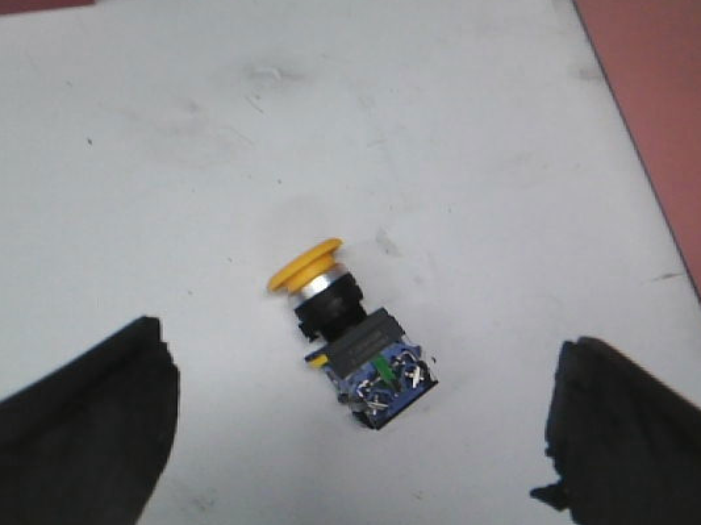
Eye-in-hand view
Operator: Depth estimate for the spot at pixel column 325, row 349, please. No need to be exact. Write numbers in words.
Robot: twenty-six centimetres
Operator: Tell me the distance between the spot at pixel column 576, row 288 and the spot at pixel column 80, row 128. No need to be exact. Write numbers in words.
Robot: twenty-five centimetres
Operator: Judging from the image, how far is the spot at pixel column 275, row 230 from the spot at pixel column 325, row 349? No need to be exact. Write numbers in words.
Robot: seven centimetres
